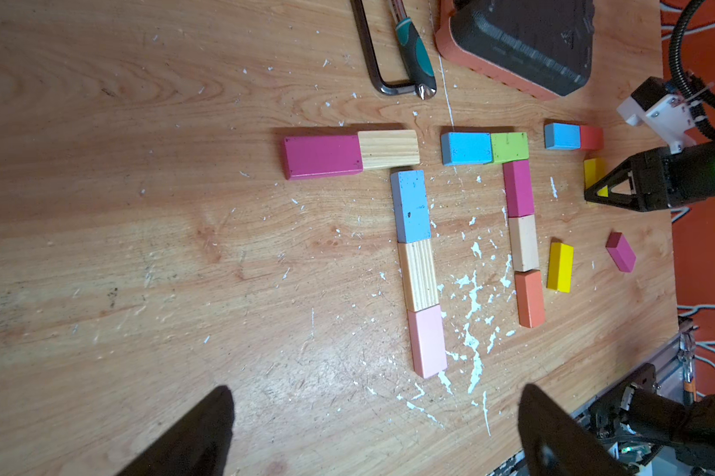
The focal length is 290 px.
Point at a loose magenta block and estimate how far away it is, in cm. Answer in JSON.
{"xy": [620, 252], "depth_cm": 44.7}
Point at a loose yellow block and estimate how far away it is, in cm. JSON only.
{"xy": [559, 267], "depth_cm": 37.2}
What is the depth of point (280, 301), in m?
0.225
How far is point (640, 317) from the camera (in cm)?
50.1
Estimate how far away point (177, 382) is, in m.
0.194
